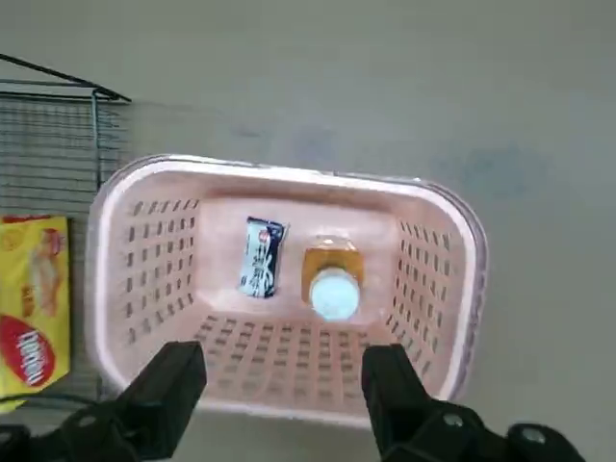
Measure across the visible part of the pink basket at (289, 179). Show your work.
True span ≈ 30.0 cm
Opposite edges: (85, 273), (481, 313)
Span in pixels = √((481 − 85)² + (313 − 273)²) = 398 px
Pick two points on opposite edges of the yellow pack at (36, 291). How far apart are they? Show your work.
True span ≈ 19.6 cm
Opposite edges: (36, 217), (36, 392)
Span in pixels = 392 − 217 = 175 px
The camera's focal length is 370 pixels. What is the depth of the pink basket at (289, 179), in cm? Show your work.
Distance from the camera = focal length × true span / span in pixels = 370 × 30.0 / 398 = 27.9 cm
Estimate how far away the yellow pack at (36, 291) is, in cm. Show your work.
Distance from the camera = focal length × true span / span in pixels = 370 × 19.6 / 175 = 41.4 cm
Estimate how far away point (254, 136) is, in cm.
43.4
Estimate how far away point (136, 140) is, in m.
0.439
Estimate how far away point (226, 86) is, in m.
0.428
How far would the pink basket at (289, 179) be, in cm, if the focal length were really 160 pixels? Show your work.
Distance from the camera = focal length × true span / span in pixels = 160 × 30.0 / 398 = 12.1 cm
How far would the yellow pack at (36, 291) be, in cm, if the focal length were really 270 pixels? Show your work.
Distance from the camera = focal length × true span / span in pixels = 270 × 19.6 / 175 = 30.2 cm
